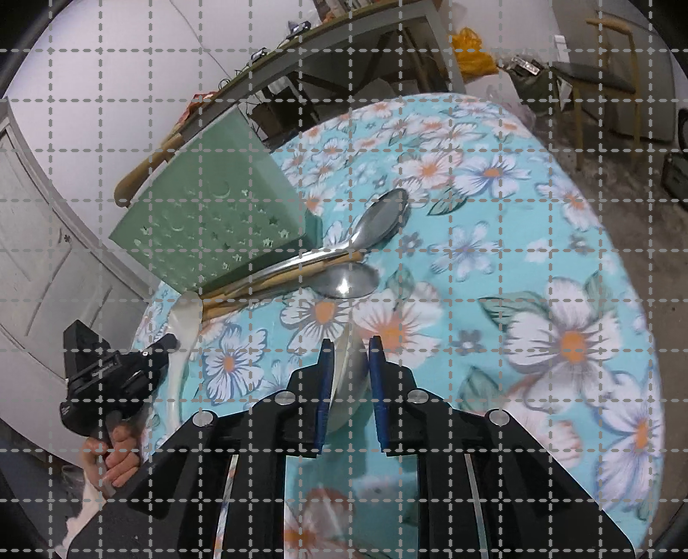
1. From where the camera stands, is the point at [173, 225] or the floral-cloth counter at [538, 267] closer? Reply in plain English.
In the depth comparison of the point at [173, 225] and the floral-cloth counter at [538, 267], the closer one is the floral-cloth counter at [538, 267].
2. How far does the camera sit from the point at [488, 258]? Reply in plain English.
The depth of the point at [488, 258] is 14.7 centimeters.
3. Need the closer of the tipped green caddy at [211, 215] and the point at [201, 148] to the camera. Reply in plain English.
Of the tipped green caddy at [211, 215] and the point at [201, 148], the lower depth value goes to the point at [201, 148].
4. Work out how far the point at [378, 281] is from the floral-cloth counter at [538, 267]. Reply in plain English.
A straight line from the point at [378, 281] to the floral-cloth counter at [538, 267] would be 10.5 centimeters long.
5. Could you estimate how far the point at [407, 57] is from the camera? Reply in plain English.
Along the camera's viewing axis, the point at [407, 57] is 107.0 centimeters out.
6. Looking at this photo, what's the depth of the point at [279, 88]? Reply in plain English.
The estimated depth of the point at [279, 88] from the camera is 146.0 centimeters.
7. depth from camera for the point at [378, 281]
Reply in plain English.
The camera is separated from the point at [378, 281] by 17.8 centimeters.
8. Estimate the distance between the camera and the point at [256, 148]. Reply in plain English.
Judging by eye, the point at [256, 148] is 18.1 centimeters from the camera.
